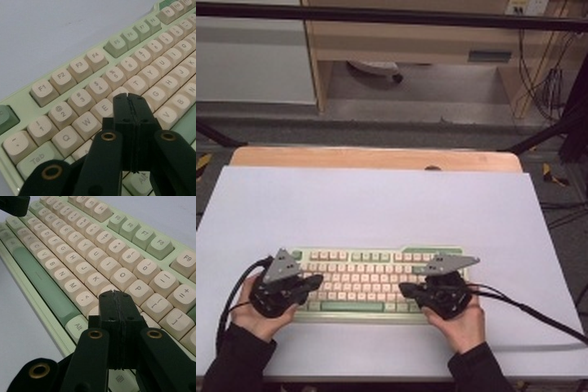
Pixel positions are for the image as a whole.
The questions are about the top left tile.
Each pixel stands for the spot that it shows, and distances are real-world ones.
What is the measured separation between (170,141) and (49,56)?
193mm

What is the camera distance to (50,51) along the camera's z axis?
0.747ft

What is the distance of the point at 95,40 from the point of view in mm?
238

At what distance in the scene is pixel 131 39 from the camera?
0.595 feet

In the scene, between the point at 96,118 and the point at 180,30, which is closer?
the point at 96,118

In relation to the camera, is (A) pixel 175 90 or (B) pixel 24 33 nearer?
(A) pixel 175 90

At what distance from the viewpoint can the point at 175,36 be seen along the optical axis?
188 mm

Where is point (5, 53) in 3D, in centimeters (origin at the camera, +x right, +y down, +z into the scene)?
(-11.6, -5.6, 22.8)

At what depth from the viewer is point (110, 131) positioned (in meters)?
0.070

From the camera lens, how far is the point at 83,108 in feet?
0.472

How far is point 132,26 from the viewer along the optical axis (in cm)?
19.5

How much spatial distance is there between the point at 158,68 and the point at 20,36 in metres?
0.190

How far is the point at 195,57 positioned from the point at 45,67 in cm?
16.6

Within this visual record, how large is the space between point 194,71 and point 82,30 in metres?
0.158

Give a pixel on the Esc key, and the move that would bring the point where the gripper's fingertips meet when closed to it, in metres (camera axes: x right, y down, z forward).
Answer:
(0, 119), offset (-0.088, 0.008, 0.021)

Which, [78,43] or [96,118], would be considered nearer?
[96,118]

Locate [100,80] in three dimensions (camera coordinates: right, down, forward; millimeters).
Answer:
(3, -15, 155)

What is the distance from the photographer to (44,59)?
22.1 cm
